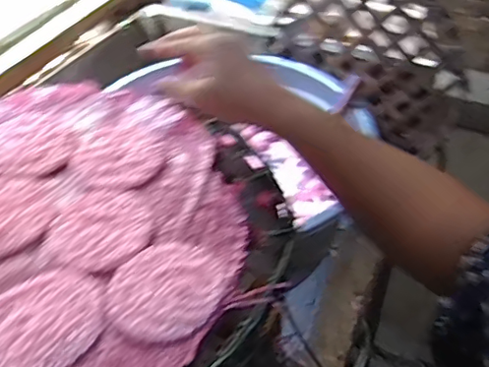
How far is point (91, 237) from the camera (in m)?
0.442
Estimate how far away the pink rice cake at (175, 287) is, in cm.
39.9
